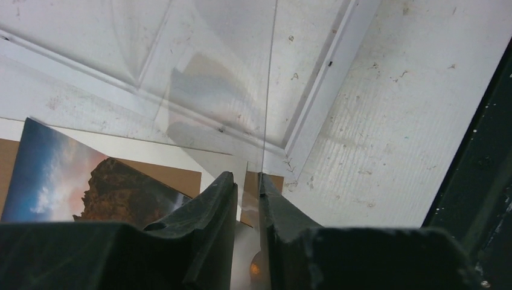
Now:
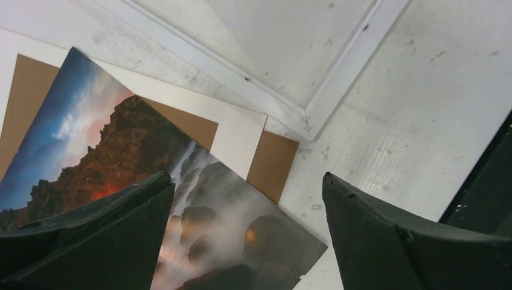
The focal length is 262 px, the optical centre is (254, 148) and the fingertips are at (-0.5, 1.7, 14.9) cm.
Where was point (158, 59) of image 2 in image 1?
[124, 117]
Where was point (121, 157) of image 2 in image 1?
[111, 220]
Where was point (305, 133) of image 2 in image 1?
[287, 167]
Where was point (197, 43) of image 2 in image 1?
[159, 97]
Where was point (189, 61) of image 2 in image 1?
[157, 115]
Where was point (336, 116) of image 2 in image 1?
[315, 147]
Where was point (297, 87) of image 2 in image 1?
[272, 125]
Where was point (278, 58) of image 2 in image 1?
[247, 99]
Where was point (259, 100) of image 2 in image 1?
[237, 145]
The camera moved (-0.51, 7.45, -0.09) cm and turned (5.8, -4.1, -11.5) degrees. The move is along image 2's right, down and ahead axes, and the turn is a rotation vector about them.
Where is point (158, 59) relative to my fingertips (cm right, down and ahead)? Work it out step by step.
In image 1: (124, 117)
Lens distortion: small
Corrected for the turn = (124, 117) rotated by (-5.8, 4.1, 11.5) degrees = (154, 122)
Disparity in y = 122 - 59 = 63 px
Pixels from centre = 122 - 148 = -26 px
Depth = (focal length * move down - pixels from centre * move ahead) / disparity = (262 * 7.45 - (-26) * (-0.09)) / 63 = (1951.9 - 2.34) / 63 = 1949.56 / 63 = 30.9 cm
Right of the camera ≈ -11.5 cm
Down from the camera ≈ -10.6 cm
From the fingertips = (right, down, depth) - fingertips = (-11.5, -10.6, 30.9) - (-0.5, 1.7, 14.9) = (-11.0, -12.3, 16.0) cm
Is that point where the fingertips would close? no
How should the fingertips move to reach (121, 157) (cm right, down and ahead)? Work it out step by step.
In image 1: (111, 220)
Lens distortion: small
Corrected for the turn = (111, 220) rotated by (-5.8, 4.1, 11.5) degrees = (117, 218)
Disparity in y = 218 - 157 = 61 px
Pixels from centre = 218 - 148 = 70 px
Depth = (focal length * move down - pixels from centre * move ahead) / disparity = (262 * 7.45 - 70 * (-0.09)) / 61 = (1951.9 - (-6.3)) / 61 = 1958.2 / 61 = 32.1 cm
Right of the camera = (x - centre x) * depth / focal length = (121 - 254) * 32.1 / 262 = -16.3 cm
Down from the camera = (y - centre y) * depth / focal length = (157 - 148) * 32.1 / 262 = 1.1 cm
From the fingertips = (right, down, depth) - fingertips = (-16.3, 1.1, 32.1) - (-0.5, 1.7, 14.9) = (-15.8, -0.6, 17.2) cm
Is that point where the fingertips would close? no
